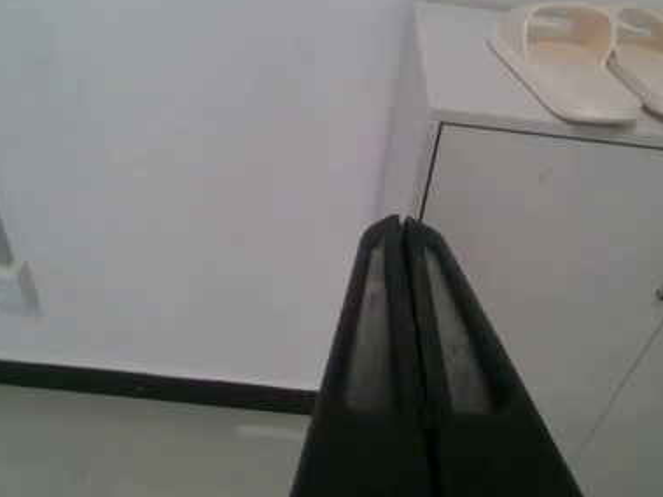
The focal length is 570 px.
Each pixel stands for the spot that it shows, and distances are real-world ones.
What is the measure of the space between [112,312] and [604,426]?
609 mm

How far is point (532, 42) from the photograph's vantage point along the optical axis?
1.288 ft

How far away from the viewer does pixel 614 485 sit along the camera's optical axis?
578mm

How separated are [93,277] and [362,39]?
450 mm

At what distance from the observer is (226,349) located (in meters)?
0.80

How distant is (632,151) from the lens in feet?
1.12

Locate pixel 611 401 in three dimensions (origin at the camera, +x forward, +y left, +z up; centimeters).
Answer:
(48.9, -24.8, -13.6)

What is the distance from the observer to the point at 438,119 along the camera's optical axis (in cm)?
33.0

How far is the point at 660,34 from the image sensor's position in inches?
15.72

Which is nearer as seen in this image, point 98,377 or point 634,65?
point 634,65

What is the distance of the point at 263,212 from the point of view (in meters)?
0.66

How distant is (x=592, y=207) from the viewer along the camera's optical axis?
0.37m

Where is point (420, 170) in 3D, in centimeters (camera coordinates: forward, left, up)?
(34.9, -5.5, 4.8)

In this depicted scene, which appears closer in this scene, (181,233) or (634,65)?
(634,65)

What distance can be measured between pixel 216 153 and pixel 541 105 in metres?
0.38

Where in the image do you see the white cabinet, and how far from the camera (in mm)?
(550, 272), 400 mm

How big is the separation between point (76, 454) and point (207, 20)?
2.006 feet
